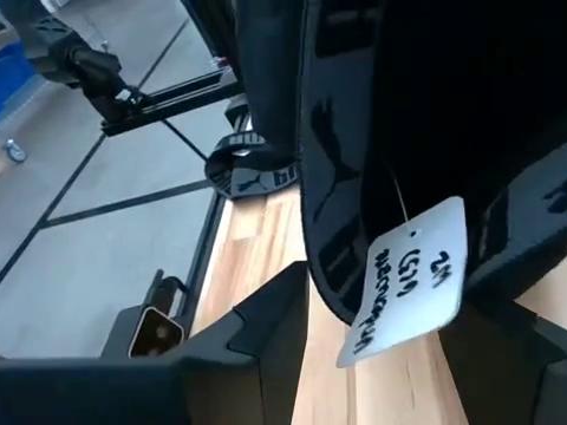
> whats the distance gripper tips -> the white tag located at <431, 306>
Use centimeters. Digits only.
3.0
